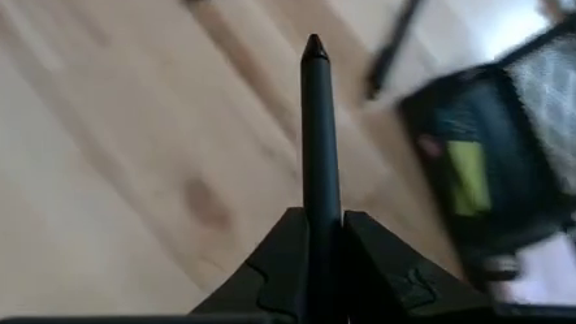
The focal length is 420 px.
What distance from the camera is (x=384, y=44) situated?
29.9 centimetres

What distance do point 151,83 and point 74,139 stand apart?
52mm

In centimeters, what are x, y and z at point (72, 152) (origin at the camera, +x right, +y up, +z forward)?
(-11.4, 0.5, 22.2)

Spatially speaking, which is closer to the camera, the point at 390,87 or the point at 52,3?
the point at 52,3

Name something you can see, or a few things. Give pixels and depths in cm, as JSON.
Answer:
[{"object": "dark pen", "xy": [315, 115], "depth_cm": 11.4}, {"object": "black organizer", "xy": [536, 141], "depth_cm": 31.5}]

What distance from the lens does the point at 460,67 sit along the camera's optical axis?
0.315 metres

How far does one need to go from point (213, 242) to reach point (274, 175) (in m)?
0.053

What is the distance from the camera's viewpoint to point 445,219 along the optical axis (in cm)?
28.0

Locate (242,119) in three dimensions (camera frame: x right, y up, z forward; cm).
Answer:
(-2.7, 2.6, 25.4)

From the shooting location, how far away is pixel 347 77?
0.930ft

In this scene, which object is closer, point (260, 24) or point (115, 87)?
point (115, 87)

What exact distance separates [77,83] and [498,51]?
0.300m

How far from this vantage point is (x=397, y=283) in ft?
0.222

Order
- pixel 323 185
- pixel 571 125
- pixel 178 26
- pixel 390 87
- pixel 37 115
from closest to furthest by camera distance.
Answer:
pixel 323 185 < pixel 37 115 < pixel 178 26 < pixel 390 87 < pixel 571 125

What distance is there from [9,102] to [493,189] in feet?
0.985

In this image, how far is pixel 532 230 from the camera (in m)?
0.296

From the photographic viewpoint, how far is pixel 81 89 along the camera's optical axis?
231 mm

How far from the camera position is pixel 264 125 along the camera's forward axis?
257mm
